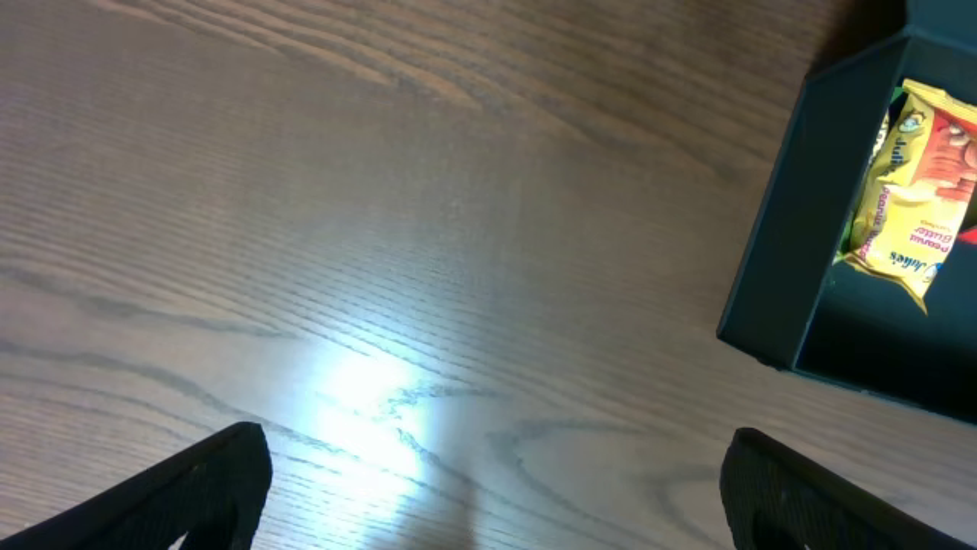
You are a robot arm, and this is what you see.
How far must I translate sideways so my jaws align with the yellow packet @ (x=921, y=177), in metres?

Right: 0.234 m

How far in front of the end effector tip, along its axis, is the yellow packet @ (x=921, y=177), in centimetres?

19.3 cm

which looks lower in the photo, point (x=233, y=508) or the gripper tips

Point (x=233, y=508)

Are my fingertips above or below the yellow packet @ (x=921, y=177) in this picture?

Below

